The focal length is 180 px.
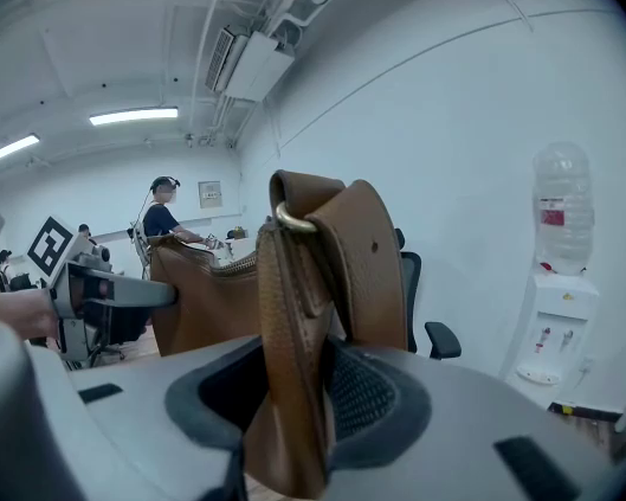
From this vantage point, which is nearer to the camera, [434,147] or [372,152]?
[434,147]

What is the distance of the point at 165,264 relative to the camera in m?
0.164

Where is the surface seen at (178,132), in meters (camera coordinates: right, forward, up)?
(-2.392, 2.339, 2.153)

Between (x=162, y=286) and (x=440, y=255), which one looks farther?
(x=440, y=255)

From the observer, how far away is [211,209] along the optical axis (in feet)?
10.512

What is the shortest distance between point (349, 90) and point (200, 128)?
2817 millimetres

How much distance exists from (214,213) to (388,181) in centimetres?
329.7

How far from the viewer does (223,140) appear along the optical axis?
3.077 metres

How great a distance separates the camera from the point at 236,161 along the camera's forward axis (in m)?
3.411

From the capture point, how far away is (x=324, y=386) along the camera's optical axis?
0.296 ft

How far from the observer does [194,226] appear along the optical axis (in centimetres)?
303.7

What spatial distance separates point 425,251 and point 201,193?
3.724 metres

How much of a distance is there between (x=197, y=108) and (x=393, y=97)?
2.786 m

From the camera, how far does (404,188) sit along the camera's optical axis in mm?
1047

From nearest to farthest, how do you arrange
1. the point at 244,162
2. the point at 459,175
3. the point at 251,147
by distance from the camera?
the point at 459,175 < the point at 251,147 < the point at 244,162

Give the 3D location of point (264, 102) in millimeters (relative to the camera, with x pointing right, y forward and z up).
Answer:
(-653, 2031, 2100)

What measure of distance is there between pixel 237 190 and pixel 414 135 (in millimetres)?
3474

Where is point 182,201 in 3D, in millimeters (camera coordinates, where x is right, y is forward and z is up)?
(-2487, 2858, 942)

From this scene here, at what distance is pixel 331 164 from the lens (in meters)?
1.480

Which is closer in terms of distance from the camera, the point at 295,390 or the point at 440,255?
the point at 295,390

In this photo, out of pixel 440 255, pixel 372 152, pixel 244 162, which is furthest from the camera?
pixel 244 162

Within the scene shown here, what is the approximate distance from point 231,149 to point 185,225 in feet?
6.213

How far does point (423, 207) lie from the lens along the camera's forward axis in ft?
3.209
